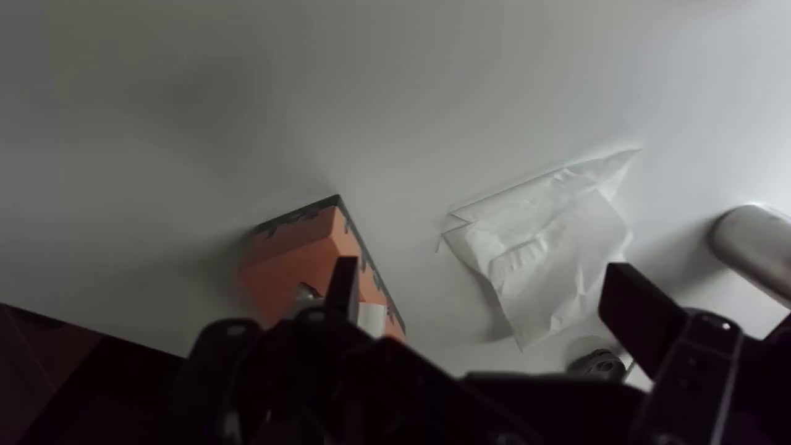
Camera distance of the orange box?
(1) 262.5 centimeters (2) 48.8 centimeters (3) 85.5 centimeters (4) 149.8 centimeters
(2) 48.8 centimeters
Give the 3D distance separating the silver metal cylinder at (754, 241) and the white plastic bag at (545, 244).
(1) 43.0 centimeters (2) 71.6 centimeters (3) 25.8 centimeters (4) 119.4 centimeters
(3) 25.8 centimeters
